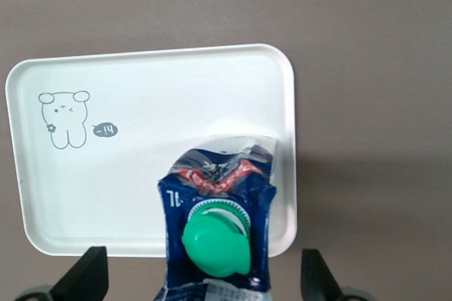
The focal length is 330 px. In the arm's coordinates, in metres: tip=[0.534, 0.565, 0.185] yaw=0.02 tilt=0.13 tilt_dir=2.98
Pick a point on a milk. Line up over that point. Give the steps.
Milk: pixel (217, 242)
Spot straight below the gripper: (209, 252)
Gap right in the image: about 0.004 m
Gap up in the image: about 0.005 m
Image right, in the arm's axes = (cos(yaw), sin(yaw)) = (cos(0.02), sin(0.02)) = (1.000, 0.020)
Image up, in the arm's axes = (-sin(yaw), cos(yaw)) = (-0.020, 1.000)
Move = gap right * image right + gap up * image up = 0.004 * (1.000, 0.020) + 0.005 * (-0.020, 1.000) = (0.004, 0.005) m
Goal = tip + move = (0.534, 0.565) + (0.004, 0.005) = (0.538, 0.570) m
Distance to move = sqrt(0.004^2 + 0.005^2) = 0.006 m
Lined up already (within 0.02 m)? 0.006 < 0.02, so yes
